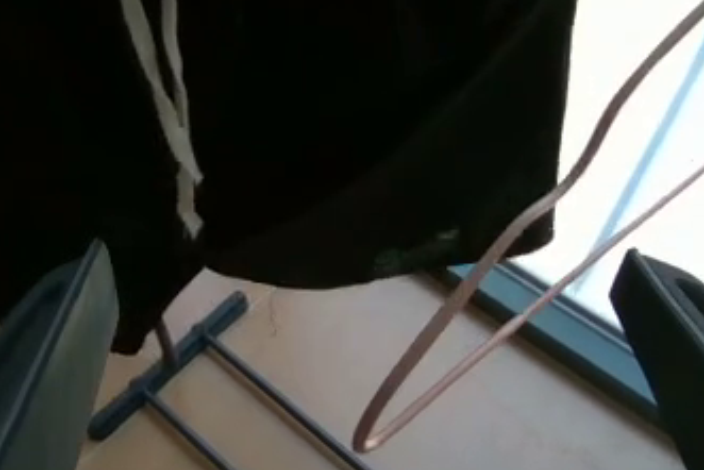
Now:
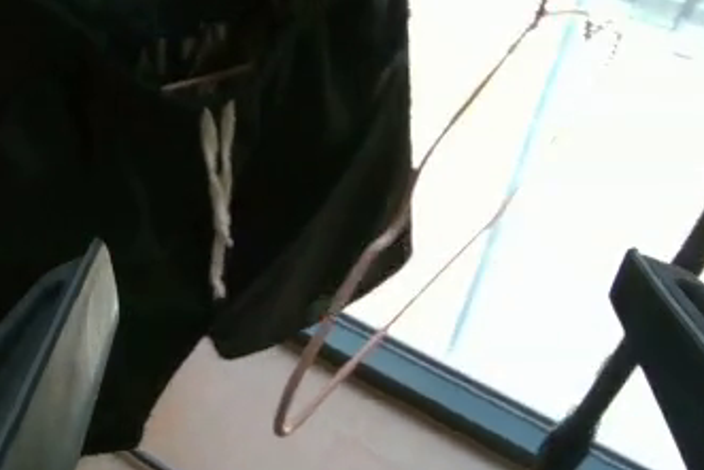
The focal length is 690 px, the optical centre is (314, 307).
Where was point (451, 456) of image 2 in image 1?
[574, 404]
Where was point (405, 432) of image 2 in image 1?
[524, 373]
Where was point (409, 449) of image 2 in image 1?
[526, 392]
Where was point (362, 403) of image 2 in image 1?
[480, 336]
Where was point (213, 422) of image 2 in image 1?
[319, 341]
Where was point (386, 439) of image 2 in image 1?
[502, 377]
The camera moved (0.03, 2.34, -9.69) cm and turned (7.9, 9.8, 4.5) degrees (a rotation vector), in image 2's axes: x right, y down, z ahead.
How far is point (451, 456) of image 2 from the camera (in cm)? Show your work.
Match in image 1: (574, 404)
Lens distortion: small
Corrected for the turn = (574, 404) rotated by (-7.9, -9.8, -4.5) degrees = (461, 480)
Disparity in y = 480 − 456 = 24 px
Pixels from centre = 480 − 307 = 173 px
Depth = (focal length × move down − pixels from centre × move ahead) ÷ disparity = (690 × 2.34 − 173 × (-9.69)) ÷ 24 = (1614.6 − (-1676.37)) ÷ 24 = 3290.97 ÷ 24 = 137.1 cm
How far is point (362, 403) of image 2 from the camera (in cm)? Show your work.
Match in image 1: (480, 336)
Lens distortion: small
Corrected for the turn = (480, 336) rotated by (-7.9, -9.8, -4.5) degrees = (366, 422)
Disparity in y = 422 − 403 = 19 px
Pixels from centre = 422 − 307 = 115 px
Depth = (focal length × move down − pixels from centre × move ahead) ÷ disparity = (690 × 2.34 − 115 × (-9.69)) ÷ 19 = (1614.6 − (-1114.35)) ÷ 19 = 2728.95 ÷ 19 = 143.6 cm
